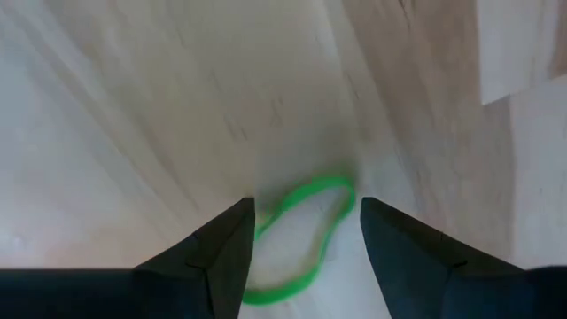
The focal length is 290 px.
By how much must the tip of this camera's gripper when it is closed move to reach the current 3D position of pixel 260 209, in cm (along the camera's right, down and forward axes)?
(-2.0, 0.0, 0.5)

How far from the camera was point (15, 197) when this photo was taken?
0.335 ft

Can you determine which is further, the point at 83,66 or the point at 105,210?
the point at 105,210

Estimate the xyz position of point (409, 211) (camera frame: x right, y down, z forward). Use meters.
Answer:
(0.053, 0.021, 0.122)

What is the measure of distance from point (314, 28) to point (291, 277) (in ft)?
0.346

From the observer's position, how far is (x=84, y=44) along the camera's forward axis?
0.082 metres

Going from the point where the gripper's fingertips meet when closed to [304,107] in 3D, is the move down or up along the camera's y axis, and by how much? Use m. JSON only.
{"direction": "up", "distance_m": 0.037}

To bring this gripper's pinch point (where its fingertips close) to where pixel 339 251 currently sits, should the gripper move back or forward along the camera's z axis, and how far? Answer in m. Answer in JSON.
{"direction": "forward", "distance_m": 0.019}

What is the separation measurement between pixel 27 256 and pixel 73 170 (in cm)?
4.8

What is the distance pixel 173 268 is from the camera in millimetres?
57

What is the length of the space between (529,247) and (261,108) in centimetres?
14.8

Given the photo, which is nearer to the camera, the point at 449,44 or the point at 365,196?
the point at 449,44

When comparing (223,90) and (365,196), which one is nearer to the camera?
(223,90)

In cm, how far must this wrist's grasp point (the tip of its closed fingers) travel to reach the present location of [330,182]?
1.4

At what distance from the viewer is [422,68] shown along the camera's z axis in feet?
0.309

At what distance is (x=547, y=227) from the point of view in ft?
0.440

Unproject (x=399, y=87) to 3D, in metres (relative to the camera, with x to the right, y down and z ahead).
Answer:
(0.038, -0.025, 0.097)

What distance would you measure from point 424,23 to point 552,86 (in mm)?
56

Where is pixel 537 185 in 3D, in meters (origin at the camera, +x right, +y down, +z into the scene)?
(0.108, 0.010, 0.122)

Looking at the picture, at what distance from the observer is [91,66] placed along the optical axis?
8.5 cm

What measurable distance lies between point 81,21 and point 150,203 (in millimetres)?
62

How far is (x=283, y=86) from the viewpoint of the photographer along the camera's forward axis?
9.3 cm

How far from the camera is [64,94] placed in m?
0.088

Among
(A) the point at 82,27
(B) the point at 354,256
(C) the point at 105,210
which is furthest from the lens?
(B) the point at 354,256

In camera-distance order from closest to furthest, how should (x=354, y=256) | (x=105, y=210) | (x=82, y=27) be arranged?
1. (x=82, y=27)
2. (x=105, y=210)
3. (x=354, y=256)

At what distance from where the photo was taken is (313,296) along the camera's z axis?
141 mm
